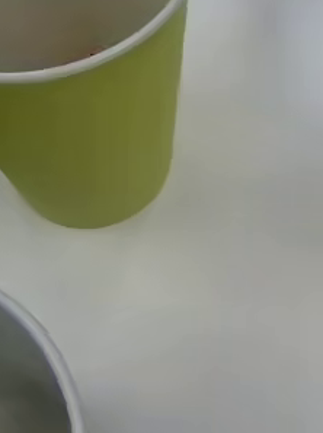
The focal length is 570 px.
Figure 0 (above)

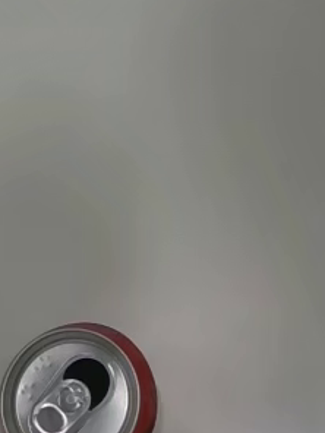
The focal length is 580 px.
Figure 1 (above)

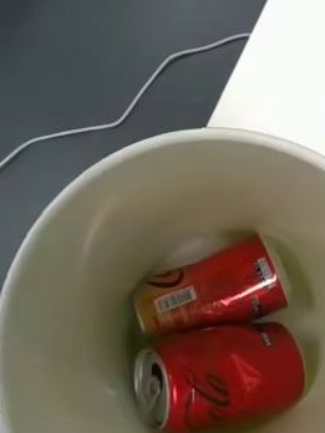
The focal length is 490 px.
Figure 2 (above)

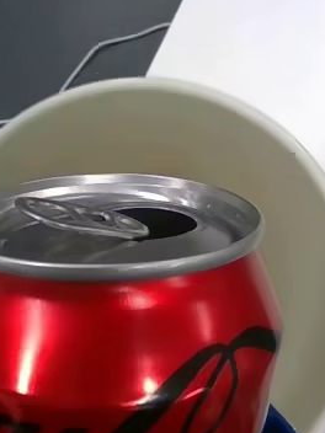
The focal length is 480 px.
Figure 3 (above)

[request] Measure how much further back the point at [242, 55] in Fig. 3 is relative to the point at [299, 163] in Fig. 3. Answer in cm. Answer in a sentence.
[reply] The point at [242, 55] in Fig. 3 is farther by 28 cm.
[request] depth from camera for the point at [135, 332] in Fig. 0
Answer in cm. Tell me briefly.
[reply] 51 cm.
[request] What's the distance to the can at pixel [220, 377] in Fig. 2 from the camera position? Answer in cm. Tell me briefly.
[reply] About 33 cm.
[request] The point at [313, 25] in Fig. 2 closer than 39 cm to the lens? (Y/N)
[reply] N
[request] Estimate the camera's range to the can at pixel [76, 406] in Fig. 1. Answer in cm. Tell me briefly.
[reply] Close to 22 cm.
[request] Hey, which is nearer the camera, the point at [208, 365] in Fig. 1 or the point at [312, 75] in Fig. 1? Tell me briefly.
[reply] The point at [208, 365] in Fig. 1.
